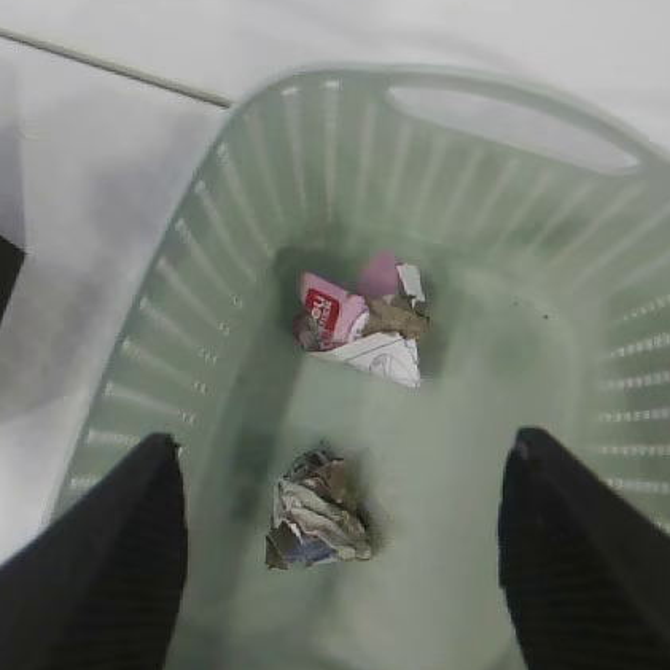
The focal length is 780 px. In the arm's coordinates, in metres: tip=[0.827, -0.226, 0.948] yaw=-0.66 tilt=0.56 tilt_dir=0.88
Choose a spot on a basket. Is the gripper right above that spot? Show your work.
Basket: pixel (600, 296)
Where the gripper would land: (324, 422)
Error right in the picture ≈ 0.093 m
Error up in the picture ≈ 0.042 m
Picture right, in the arm's axes = (cos(yaw), sin(yaw)) = (cos(-0.66), sin(-0.66)) = (0.790, -0.613)
Picture up, in the arm's axes = (-sin(yaw), cos(yaw)) = (0.613, 0.790)
Move = error right × picture right + error up × picture up = 0.093 × (0.790, -0.613) + 0.042 × (0.613, 0.790) = (0.099, -0.024) m
Goal = tip + move = (0.827, -0.226) + (0.099, -0.024) = (0.926, -0.250) m
Length of the move = √(0.099² + (-0.024)²) = 0.102 m
Lined up (within 0.02 m)? 0.102 ≥ 0.02, so no
